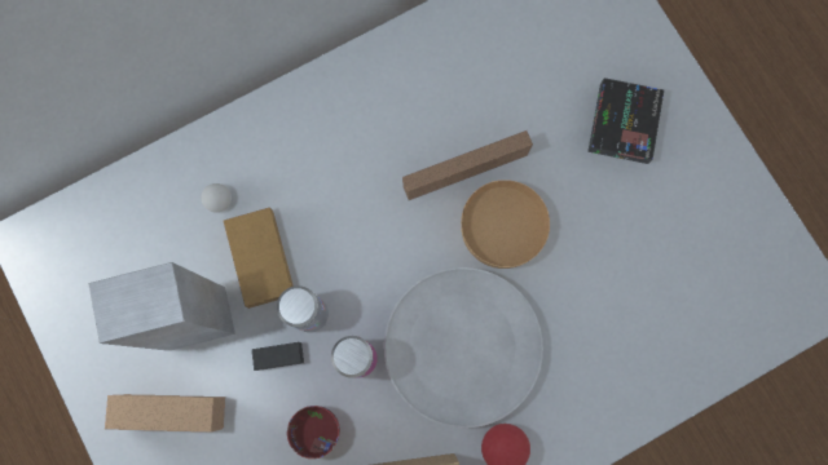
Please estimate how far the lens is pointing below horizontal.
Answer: 80 deg
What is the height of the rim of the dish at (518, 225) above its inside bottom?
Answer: 32mm
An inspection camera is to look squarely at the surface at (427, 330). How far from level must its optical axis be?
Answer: 90 deg
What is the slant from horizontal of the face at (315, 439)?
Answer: 0 deg
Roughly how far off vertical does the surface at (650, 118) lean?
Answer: 90 deg
